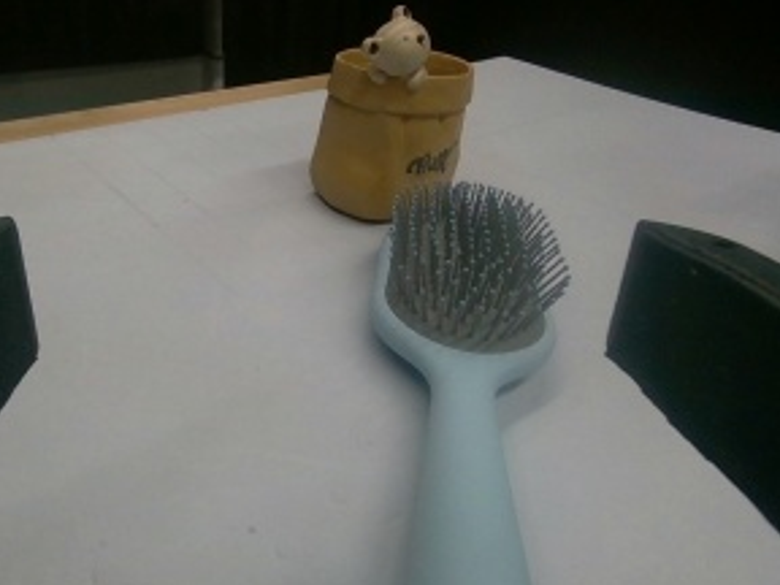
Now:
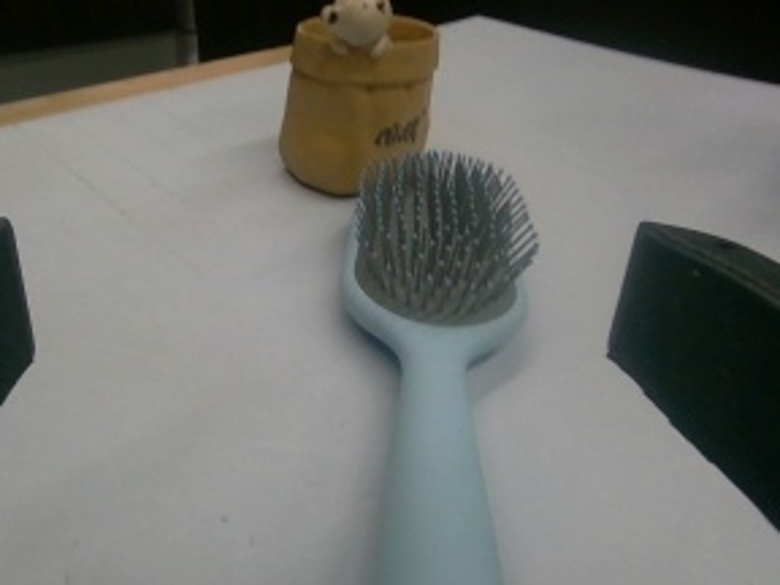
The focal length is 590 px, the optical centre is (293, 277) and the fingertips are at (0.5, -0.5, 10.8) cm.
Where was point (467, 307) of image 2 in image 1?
[497, 334]
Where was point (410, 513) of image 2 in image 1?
[442, 531]
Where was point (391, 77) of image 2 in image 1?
[426, 108]
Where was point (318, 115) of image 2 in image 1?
[351, 141]
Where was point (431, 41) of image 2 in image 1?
[466, 76]
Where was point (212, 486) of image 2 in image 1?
[239, 496]
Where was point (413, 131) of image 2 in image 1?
[443, 161]
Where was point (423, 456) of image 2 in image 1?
[456, 476]
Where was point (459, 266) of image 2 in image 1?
[491, 294]
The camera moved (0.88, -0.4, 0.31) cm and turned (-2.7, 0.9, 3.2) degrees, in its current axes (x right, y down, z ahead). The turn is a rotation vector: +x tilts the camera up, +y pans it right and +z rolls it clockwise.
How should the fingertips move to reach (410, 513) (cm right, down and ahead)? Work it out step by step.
In image 1: (442, 531)
Lens distortion: small
Corrected for the turn = (442, 531) rotated by (2.7, -0.9, -3.2) degrees = (442, 490)
Shift in x = 442 - 410 = 32 px
Pixels from centre = 442 - 293 = 149 px
Depth = (focal length · move right - pixels from centre · move ahead) / shift = (590 · 0.88 - 149 · 0.31) / 32 = (519.2 - 46.19) / 32 = 473.01 / 32 = 14.8 cm
Right of the camera = (x - centre x) · depth / focal length = (410 - 293) · 14.8 / 590 = 2.9 cm
Down from the camera = (y - centre y) · depth / focal length = (513 - 277) · 14.8 / 590 = 5.9 cm
Offset = (right, down, depth) - fingertips = (2.9, 5.9, 14.8) - (0.5, -0.5, 10.8) = (2.4, 6.4, 4.0) cm
Between the fingers? no
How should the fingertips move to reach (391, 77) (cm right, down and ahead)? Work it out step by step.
In image 1: (426, 108)
Lens distortion: small
Corrected for the turn = (426, 108) rotated by (2.7, -0.9, -3.2) degrees = (408, 71)
Shift in x = 408 - 391 = 17 px
Pixels from centre = 408 - 293 = 115 px
Depth = (focal length · move right - pixels from centre · move ahead) / shift = (590 · 0.88 - 115 · 0.31) / 17 = (519.2 - 35.65) / 17 = 483.55 / 17 = 28.4 cm
Right of the camera = (x - centre x) · depth / focal length = (391 - 293) · 28.4 / 590 = 4.7 cm
Down from the camera = (y - centre y) · depth / focal length = (77 - 277) · 28.4 / 590 = -9.6 cm
Offset = (right, down, depth) - fingertips = (4.7, -9.6, 28.4) - (0.5, -0.5, 10.8) = (4.2, -9.1, 17.6) cm
Between the fingers? no
